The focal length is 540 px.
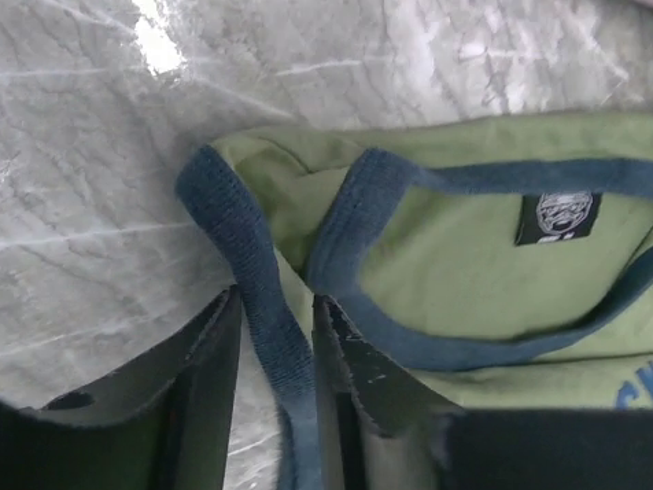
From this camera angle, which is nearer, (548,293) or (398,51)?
(398,51)

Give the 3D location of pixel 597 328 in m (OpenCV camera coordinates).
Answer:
(0.136, 0.042, 0.277)

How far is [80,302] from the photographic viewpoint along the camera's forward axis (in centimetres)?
17.8

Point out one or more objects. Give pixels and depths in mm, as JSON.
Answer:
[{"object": "navy-trimmed strap", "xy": [259, 251], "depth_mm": 165}]

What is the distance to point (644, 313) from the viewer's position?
28.8 centimetres

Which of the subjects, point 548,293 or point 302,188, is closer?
point 302,188

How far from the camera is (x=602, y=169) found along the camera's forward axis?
0.737 ft

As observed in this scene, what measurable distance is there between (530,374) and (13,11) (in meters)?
0.264

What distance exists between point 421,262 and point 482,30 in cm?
9.3

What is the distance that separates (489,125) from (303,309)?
0.103 metres

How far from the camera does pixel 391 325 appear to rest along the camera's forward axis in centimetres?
23.3

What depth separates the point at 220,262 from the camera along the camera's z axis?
193 mm

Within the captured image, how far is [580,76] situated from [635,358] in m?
0.163

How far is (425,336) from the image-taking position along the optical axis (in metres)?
0.242

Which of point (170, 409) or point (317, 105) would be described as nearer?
point (170, 409)

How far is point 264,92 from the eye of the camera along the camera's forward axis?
17.7 cm

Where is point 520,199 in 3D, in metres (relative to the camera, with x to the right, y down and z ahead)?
(0.083, -0.019, 0.234)

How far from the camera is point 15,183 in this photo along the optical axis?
0.157 metres
